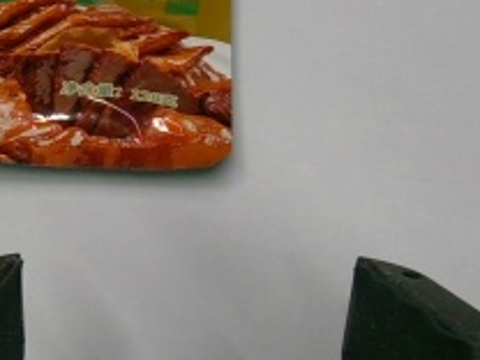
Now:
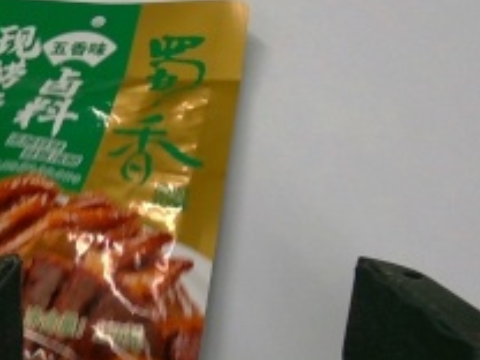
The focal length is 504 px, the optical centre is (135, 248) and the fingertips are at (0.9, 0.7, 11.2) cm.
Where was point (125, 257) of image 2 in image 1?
[148, 45]
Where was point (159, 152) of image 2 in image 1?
out of view
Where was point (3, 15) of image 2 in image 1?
out of view
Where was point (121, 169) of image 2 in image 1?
out of view
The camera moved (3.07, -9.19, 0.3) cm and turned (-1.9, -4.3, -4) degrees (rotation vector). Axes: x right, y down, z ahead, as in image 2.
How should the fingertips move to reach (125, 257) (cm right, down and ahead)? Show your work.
In image 1: (148, 45)
Lens distortion: small
Corrected for the turn = (148, 45) rotated by (1.9, 4.3, 4) degrees = (201, 27)
Shift in y = 27 - 257 = -230 px
Pixels from centre = 27 - 248 = -221 px
Depth = (focal length · move down - pixels from centre · move ahead) / shift = (504 · (-9.19) - (-221) · 0.3) / (-230) = (-4631.76 - (-66.3)) / (-230) = -4565.46 / (-230) = 19.8 cm
Right of the camera = (x - centre x) · depth / focal length = (125 - 135) · 19.8 / 504 = -0.4 cm
Down from the camera = (y - centre y) · depth / focal length = (257 - 248) · 19.8 / 504 = 0.4 cm
From the fingertips = (right, down, depth) - fingertips = (-0.4, 0.4, 19.8) - (0.9, 0.7, 11.2) = (-1.3, -0.3, 8.6) cm
Between the fingers? no
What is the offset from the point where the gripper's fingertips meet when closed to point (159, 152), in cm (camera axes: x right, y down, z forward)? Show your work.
In image 1: out of view, so can't triangulate
Depth by eye ≈ 22.6 cm
Right of the camera = (x - centre x) · depth / focal length = (159 - 135) · 22.6 / 504 = 1.1 cm
Down from the camera = (y - centre y) · depth / focal length = (152 - 248) · 22.6 / 504 = -4.3 cm
From the fingertips = (right, down, depth) - fingertips = (1.1, -4.3, 22.6) - (0.9, 0.7, 11.2) = (0.2, -5.0, 11.4) cm
Between the fingers? no
